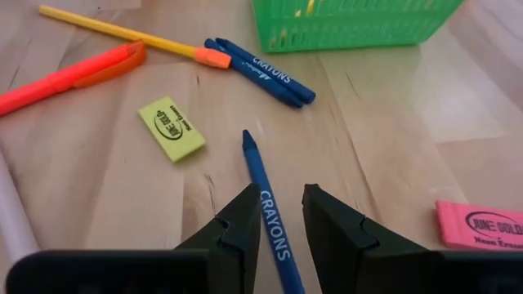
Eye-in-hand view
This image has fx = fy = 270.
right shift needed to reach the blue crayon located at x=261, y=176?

no

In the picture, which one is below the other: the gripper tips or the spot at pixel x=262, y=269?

the spot at pixel x=262, y=269

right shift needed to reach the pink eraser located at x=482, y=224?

yes

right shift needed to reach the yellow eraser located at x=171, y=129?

no

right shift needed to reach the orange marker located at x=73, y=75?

no

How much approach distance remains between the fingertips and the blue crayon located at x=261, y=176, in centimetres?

about 2.1 cm

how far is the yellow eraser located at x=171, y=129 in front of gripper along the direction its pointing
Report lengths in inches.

about 1.7 in

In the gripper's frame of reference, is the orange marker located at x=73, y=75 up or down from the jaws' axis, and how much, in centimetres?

up by 4.1 cm

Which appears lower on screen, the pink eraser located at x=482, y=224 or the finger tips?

the pink eraser located at x=482, y=224

